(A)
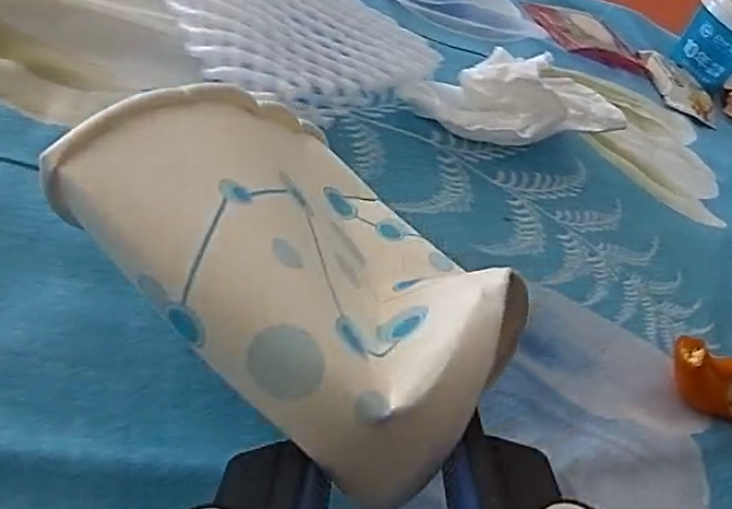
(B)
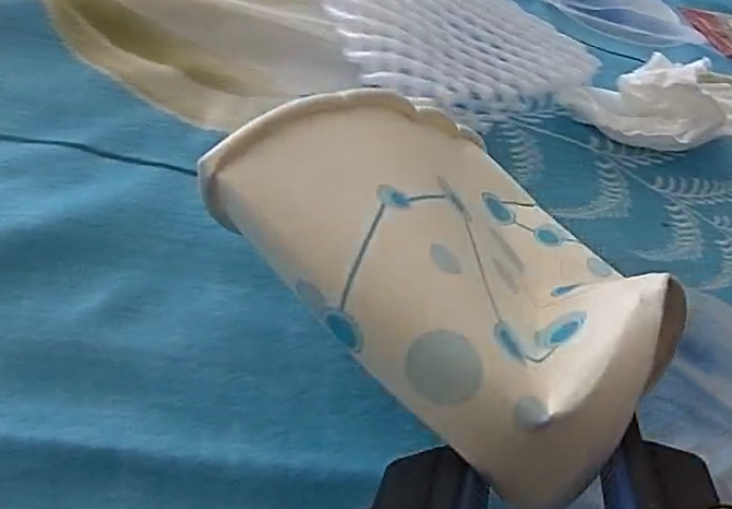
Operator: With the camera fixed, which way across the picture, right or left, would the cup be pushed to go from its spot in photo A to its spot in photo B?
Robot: right
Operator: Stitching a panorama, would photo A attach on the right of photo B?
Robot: yes
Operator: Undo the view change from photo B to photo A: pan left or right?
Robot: left
